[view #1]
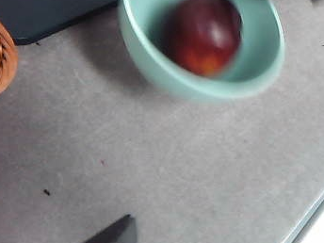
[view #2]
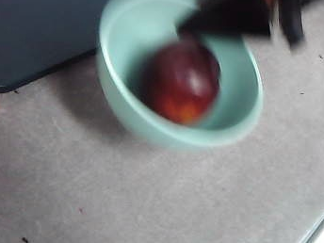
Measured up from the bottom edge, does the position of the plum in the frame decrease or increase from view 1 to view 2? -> Decrease.
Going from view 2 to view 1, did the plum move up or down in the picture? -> Up.
